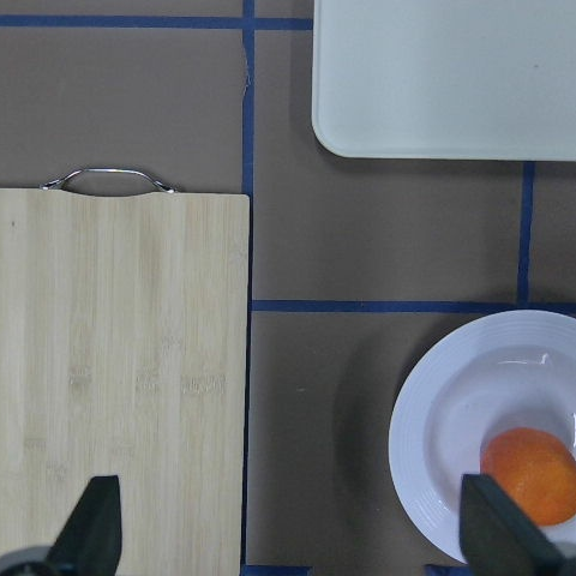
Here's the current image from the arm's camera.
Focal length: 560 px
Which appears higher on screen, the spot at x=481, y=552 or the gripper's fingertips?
The gripper's fingertips.
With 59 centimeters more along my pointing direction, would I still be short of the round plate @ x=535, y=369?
No.
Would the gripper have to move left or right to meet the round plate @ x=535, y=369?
right
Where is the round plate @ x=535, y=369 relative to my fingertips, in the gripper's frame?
Right 23.9 centimeters; down 4.3 centimeters; forward 31.0 centimeters.
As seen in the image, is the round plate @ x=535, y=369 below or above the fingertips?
Above.
